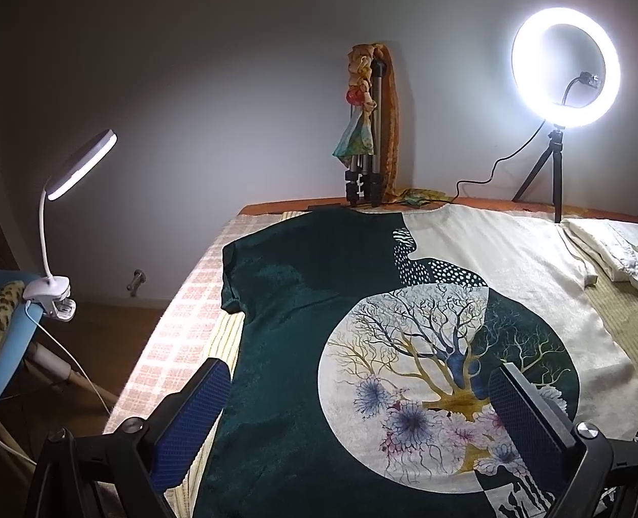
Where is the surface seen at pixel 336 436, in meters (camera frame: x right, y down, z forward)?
(0.012, 0.154, 0.240)

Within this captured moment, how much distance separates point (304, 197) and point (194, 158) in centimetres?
28.2

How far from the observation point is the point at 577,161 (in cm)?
53.1

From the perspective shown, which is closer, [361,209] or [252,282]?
[252,282]

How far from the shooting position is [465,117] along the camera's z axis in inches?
21.28

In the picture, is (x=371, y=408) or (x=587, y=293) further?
(x=587, y=293)

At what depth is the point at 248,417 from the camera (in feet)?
0.866

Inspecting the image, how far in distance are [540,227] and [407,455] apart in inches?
19.30

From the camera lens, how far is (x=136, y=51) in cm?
52.3

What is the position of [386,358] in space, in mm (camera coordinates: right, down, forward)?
(68, 103, 305)

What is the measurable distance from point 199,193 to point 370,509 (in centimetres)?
71.9

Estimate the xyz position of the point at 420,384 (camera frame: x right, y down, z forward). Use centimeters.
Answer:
(9.7, 12.2, 27.3)

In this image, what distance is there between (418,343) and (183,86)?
2.241 feet

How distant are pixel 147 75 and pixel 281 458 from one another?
0.780m

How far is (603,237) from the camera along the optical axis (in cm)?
38.6

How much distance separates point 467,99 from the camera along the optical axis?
51.8 cm

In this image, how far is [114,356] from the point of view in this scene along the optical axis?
0.775 meters

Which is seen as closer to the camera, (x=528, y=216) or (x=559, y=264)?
(x=559, y=264)

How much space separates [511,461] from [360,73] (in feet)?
1.901

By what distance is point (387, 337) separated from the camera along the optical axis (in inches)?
12.88

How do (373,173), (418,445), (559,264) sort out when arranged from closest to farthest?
1. (418,445)
2. (559,264)
3. (373,173)

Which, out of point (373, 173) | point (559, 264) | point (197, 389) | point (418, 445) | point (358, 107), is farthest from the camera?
point (373, 173)

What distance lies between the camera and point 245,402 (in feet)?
0.911
